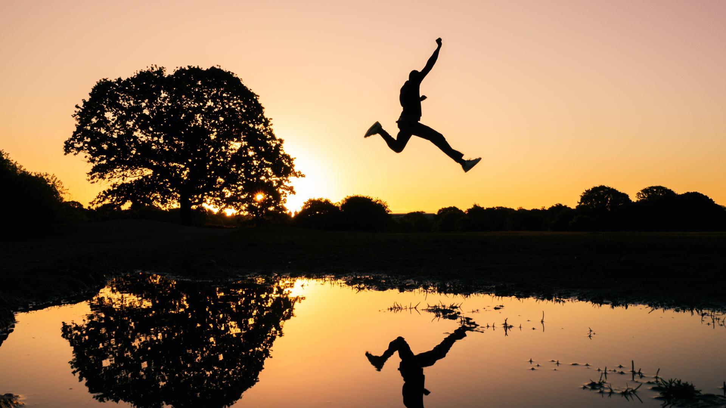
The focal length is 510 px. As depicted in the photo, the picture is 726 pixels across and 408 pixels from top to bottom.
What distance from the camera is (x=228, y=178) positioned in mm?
37500

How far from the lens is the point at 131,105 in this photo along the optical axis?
36.1 m

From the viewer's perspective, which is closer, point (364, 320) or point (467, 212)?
point (364, 320)

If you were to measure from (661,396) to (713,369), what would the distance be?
133 cm

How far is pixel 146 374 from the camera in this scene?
5.63 meters

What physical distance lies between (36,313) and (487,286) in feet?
31.6

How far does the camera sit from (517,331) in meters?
7.64

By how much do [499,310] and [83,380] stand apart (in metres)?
6.90

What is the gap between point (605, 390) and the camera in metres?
5.07

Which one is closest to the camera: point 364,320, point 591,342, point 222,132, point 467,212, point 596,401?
point 596,401

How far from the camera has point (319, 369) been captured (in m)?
5.77

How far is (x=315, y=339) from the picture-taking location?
23.5ft

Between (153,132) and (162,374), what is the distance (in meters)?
34.0

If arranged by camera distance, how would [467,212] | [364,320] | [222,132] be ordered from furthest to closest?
1. [467,212]
2. [222,132]
3. [364,320]

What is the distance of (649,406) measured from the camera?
469cm

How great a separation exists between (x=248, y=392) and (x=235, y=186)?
112 ft

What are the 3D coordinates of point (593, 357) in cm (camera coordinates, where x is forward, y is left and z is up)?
(625, -284, -190)

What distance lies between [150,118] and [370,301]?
3100cm

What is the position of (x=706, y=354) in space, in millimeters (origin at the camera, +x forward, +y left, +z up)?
(6340, -4305, -1895)

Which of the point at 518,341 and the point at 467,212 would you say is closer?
the point at 518,341

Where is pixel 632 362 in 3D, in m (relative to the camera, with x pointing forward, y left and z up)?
(5.89, -3.14, -1.84)

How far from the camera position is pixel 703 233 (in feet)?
90.5

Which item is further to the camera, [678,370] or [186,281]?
[186,281]
